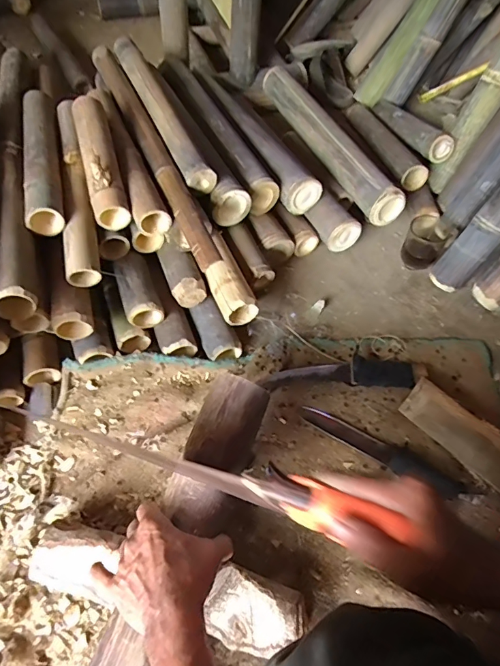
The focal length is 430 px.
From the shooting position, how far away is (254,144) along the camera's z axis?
2.863 ft

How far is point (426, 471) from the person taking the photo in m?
0.629

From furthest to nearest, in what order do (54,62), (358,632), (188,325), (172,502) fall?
(54,62) > (188,325) > (172,502) > (358,632)

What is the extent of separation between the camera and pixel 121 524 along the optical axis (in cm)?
58.7

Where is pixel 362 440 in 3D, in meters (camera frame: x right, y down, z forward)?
(0.172, 0.166, 0.660)

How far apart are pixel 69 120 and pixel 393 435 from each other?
753 millimetres

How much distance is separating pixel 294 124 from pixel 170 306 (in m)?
0.566

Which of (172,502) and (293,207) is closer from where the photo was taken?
(172,502)

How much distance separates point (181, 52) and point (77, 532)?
103.2cm

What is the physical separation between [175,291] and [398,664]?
1.877 ft

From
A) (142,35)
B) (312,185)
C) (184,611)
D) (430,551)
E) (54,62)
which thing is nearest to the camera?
(430,551)

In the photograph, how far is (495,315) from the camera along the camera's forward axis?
2.658 feet

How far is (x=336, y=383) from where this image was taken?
28.10 inches

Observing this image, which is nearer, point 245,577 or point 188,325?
point 245,577

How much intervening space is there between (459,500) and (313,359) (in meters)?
0.300

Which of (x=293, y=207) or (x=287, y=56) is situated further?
(x=287, y=56)

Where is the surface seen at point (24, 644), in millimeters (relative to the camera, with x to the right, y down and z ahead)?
(-265, 365, 505)

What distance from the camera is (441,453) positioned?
0.652m

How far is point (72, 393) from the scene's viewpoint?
0.679m

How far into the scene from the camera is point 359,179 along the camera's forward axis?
842 millimetres

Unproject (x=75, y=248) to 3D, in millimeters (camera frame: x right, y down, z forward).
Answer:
(-256, -124, 631)

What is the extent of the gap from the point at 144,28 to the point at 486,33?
1.070 m

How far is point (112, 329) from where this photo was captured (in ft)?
2.364
